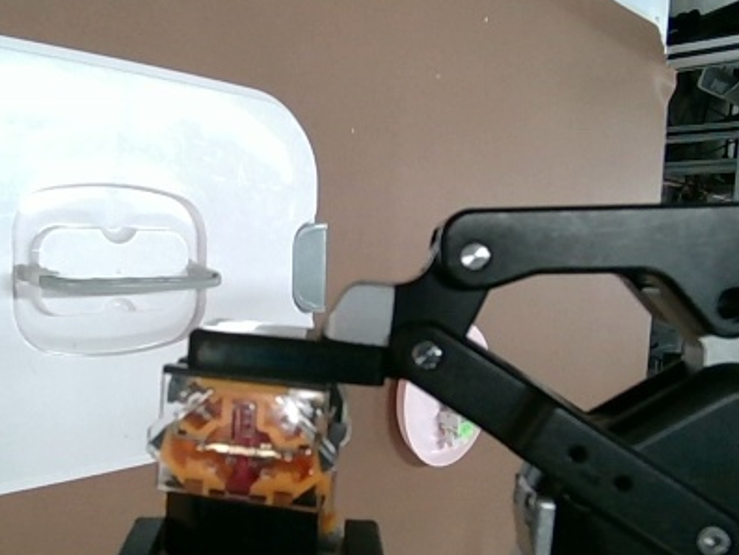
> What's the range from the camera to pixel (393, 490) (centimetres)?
86.5 centimetres
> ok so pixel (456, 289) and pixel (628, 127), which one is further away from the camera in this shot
Pixel (628, 127)
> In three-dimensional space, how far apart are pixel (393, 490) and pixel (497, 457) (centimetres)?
23.3 centimetres
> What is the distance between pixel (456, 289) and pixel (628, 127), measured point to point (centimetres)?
125.4 centimetres
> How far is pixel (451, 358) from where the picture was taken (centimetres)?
14.6 centimetres
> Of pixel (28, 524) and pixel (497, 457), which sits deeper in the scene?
Pixel (497, 457)
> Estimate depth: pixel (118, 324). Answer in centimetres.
40.7 centimetres
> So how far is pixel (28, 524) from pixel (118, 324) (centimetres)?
23.2 centimetres
